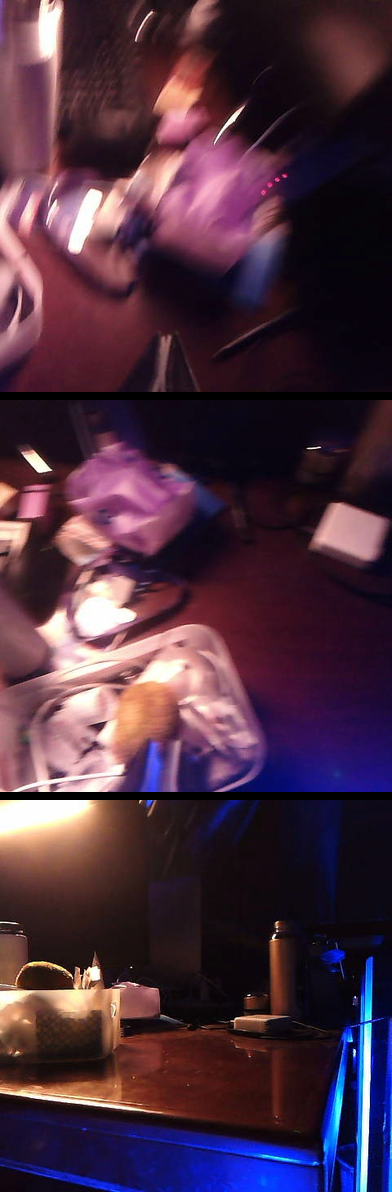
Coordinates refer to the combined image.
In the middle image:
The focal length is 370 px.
Say which is nearer to the lens: the kiwi at pixel (145, 714) or the spot at pixel (91, 445).
(1) the kiwi at pixel (145, 714) (2) the spot at pixel (91, 445)
Answer:
1
I need the actual distance from the kiwi at pixel (145, 714) to the spot at pixel (126, 561), not the on-screen one.
(1) 0.083 m (2) 0.119 m (3) 0.170 m (4) 0.243 m
Answer:
4
Compare the depth of the spot at pixel (123, 485) and the box at pixel (239, 722); which is closer to the camera?
(1) the box at pixel (239, 722) (2) the spot at pixel (123, 485)
Answer:
1
